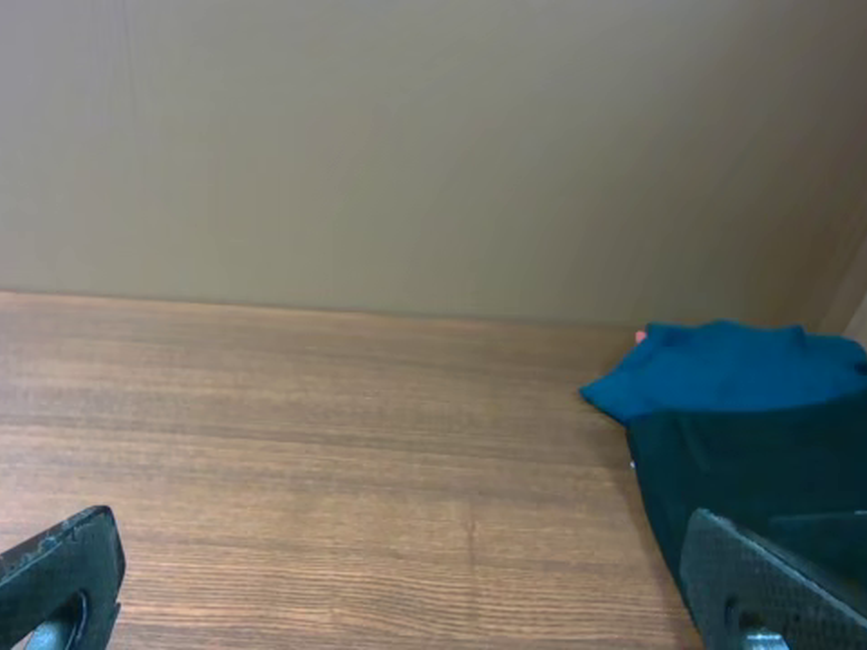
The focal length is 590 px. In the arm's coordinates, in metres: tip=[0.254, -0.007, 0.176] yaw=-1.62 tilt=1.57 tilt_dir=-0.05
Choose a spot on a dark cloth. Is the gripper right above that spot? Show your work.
Dark cloth: at (820, 472)
Spot straight below the gripper: below the image
Gap right in the image ≈ 0.283 m
Gap up in the image ≈ 0.239 m
Image right, in the arm's axes = (cos(yaw), sin(yaw)) = (cos(-1.62), sin(-1.62)) = (-0.049, -0.999)
Image up, in the arm's axes = (-sin(yaw), cos(yaw)) = (0.999, -0.049)
Move = gap right * image right + gap up * image up = 0.283 * (-0.049, -0.999) + 0.239 * (0.999, -0.049) = (0.225, -0.294) m
Goal = tip + move = (0.254, -0.007) + (0.225, -0.294) = (0.479, -0.301) m
Length of the move = sqrt(0.225^2 + (-0.294)^2) = 0.370 m
Lined up (within 0.02 m)? 0.370 >= 0.02, so no
